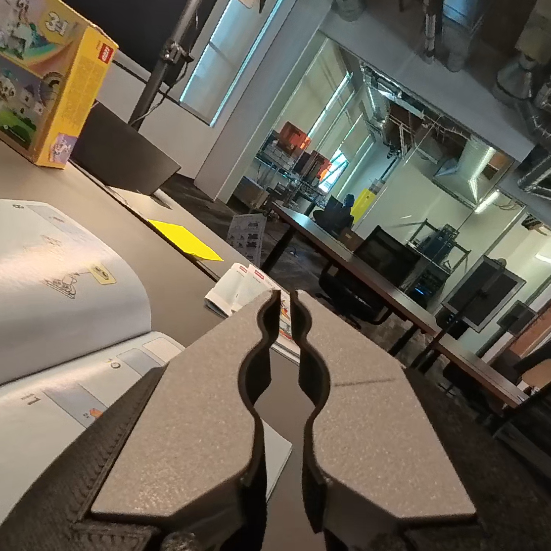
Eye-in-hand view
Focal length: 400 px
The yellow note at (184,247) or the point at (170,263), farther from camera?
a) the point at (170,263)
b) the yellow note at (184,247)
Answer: b
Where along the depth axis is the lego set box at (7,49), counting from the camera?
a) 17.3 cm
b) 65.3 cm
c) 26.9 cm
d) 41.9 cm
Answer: d
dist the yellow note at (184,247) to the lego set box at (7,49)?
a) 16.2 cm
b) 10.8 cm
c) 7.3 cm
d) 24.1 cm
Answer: d
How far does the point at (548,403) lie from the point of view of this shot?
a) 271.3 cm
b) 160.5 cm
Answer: b
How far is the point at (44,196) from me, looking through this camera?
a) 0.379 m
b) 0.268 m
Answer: a
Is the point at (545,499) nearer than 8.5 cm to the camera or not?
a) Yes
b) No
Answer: a
